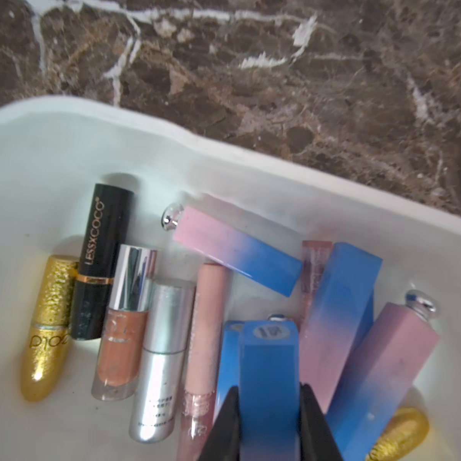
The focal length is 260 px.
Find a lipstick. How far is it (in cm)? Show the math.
Position in the image: (109, 215)
Edge pixels: (80, 260), (115, 266)
Apparent size = √((115 - 80)² + (266 - 260)²) = 36 px
Physical size ≈ 1.8 cm
Depth = focal length × physical size / apparent size = 260 × 1.8 / 36 = 13.0 cm
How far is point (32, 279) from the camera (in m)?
0.14
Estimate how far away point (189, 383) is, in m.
0.14
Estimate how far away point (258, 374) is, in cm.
7.6
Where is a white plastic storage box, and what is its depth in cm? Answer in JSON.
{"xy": [1, 210], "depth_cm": 11.5}
